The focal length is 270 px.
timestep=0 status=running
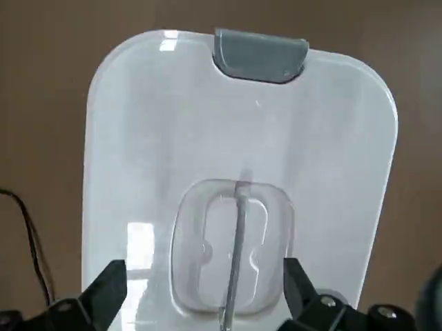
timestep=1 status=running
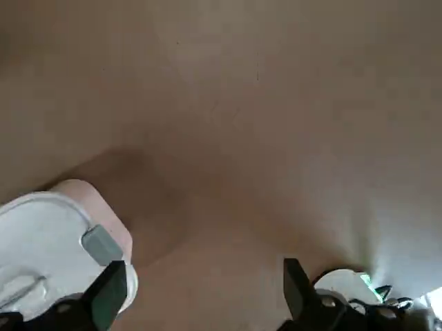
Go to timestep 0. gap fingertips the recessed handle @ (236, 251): 6.4 cm.
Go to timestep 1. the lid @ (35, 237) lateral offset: Left by 25.2 cm.
